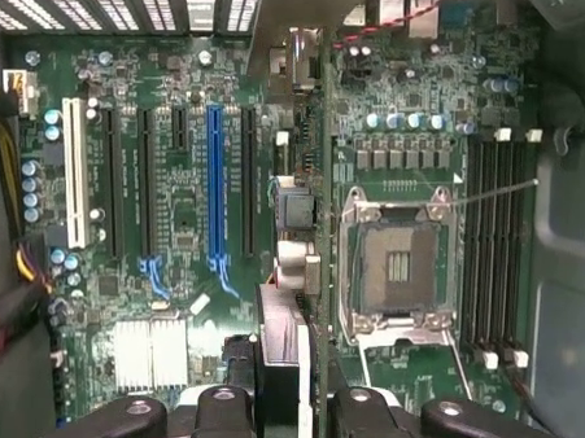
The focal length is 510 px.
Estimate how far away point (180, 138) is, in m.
0.300
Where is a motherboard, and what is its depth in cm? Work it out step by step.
Position in the image: (173, 180)
Edge pixels: (25, 213), (531, 207)
Apparent size = √((531 - 25)² + (213 - 207)²) = 506 px
Real size ≈ 31.6 cm
Depth = focal length × real size / apparent size = 510 × 31.6 / 506 = 31.8 cm
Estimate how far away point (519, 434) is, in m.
0.092
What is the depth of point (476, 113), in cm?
32.1
